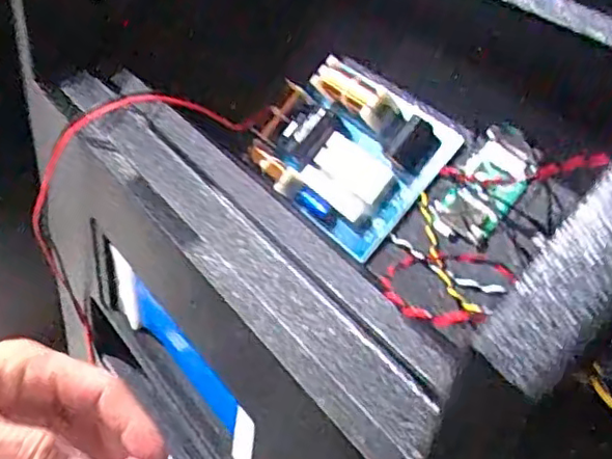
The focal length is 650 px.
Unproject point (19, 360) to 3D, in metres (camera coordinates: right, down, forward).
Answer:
(-0.132, 0.060, 0.299)

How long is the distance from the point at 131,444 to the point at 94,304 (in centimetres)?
26.2

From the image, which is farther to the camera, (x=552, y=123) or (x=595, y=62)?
(x=552, y=123)

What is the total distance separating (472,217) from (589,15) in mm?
160

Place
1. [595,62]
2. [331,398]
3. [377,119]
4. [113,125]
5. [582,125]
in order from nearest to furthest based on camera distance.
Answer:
[331,398]
[595,62]
[582,125]
[113,125]
[377,119]

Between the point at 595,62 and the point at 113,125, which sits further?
the point at 113,125

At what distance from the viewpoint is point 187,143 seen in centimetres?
42.6

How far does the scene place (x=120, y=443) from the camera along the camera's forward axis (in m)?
0.318

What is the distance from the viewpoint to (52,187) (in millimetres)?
516

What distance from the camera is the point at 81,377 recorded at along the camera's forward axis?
1.021ft

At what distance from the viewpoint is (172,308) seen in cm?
42.8

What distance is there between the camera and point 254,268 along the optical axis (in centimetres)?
35.2

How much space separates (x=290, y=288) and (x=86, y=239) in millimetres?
238

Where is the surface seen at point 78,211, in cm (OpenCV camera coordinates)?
(-17.3, -1.4, 49.4)

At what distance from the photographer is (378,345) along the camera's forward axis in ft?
1.018

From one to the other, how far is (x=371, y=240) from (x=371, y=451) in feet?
0.703

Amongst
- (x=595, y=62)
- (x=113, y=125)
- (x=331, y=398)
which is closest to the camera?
(x=331, y=398)

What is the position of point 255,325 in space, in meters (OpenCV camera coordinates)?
(-0.026, 0.050, 0.339)

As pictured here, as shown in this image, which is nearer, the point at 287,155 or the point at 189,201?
the point at 189,201

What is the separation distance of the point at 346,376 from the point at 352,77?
0.284m

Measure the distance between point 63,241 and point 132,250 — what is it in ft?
0.391

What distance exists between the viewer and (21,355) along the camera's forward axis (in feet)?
0.987

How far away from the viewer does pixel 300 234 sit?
1.186 ft
